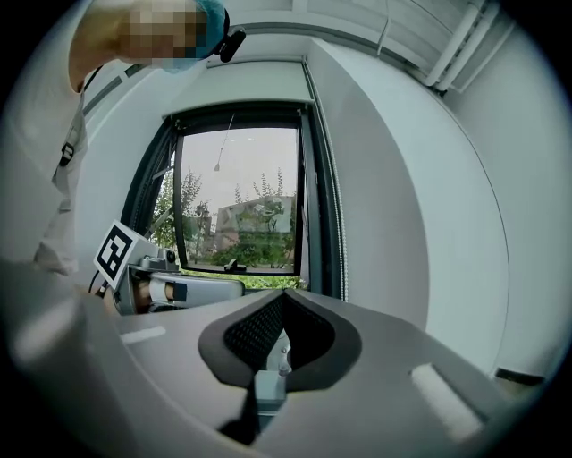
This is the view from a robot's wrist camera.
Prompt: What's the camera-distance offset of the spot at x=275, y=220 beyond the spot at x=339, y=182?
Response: ~28.0cm

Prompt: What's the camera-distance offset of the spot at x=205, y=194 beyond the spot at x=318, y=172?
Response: ~18.0cm

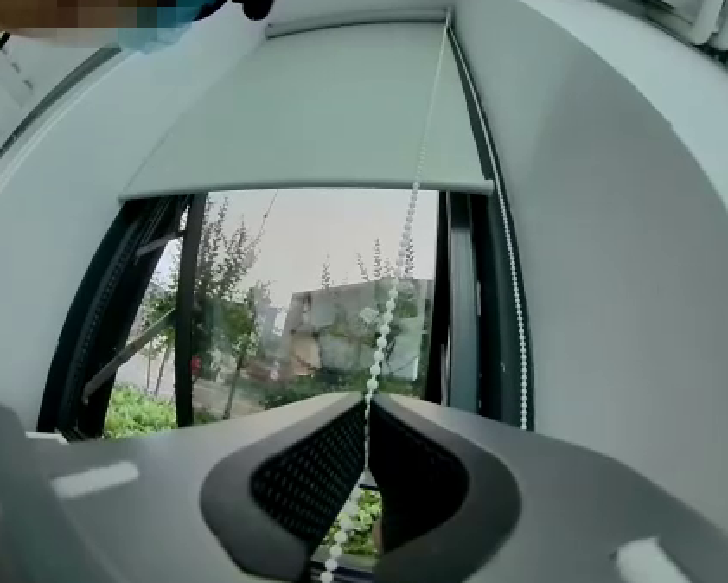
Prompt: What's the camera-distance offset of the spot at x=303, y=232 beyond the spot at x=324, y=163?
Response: ~22.2cm

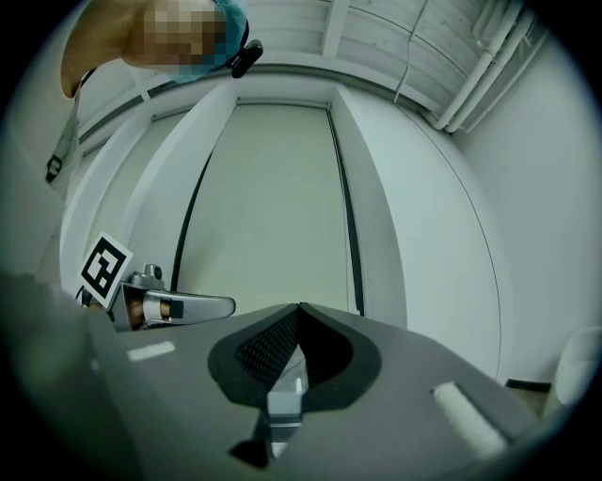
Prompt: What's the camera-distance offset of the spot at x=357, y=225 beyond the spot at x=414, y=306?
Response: ~29.3cm

